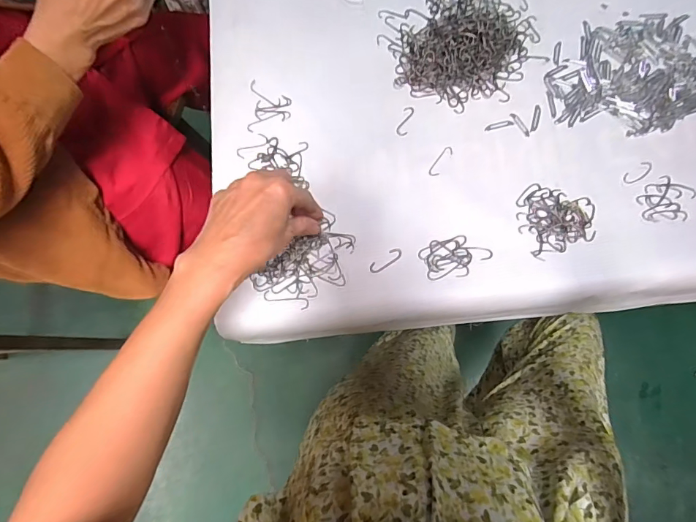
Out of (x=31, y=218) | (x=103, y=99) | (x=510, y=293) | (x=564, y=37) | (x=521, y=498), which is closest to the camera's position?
(x=521, y=498)

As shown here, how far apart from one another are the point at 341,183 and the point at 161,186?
0.285 m

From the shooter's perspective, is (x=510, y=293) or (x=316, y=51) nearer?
(x=510, y=293)

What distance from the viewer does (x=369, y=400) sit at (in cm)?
47.5

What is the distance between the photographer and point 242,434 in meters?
1.226

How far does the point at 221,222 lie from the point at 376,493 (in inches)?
10.04

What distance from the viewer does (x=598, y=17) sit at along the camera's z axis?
46.4 centimetres

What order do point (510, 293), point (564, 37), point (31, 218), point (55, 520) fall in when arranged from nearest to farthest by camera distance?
point (55, 520), point (510, 293), point (564, 37), point (31, 218)

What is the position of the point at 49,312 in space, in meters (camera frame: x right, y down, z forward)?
(-0.894, 0.156, 1.338)

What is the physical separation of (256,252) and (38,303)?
1320 millimetres

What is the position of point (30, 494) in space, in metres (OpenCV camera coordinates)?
(-0.190, 0.141, 0.268)

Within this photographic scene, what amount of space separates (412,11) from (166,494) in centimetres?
126.4

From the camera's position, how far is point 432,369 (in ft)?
1.959

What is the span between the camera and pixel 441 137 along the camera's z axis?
45.6 cm

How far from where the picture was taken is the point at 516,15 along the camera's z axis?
0.474m

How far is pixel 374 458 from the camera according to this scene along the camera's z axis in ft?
1.237

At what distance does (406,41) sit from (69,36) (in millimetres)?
342

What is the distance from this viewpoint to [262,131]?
482 millimetres

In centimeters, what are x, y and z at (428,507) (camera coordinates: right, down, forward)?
(6.5, 19.4, 31.8)

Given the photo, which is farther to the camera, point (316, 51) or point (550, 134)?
point (316, 51)

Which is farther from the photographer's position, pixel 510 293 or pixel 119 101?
pixel 119 101

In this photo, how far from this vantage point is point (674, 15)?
0.452 m

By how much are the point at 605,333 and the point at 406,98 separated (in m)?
1.103
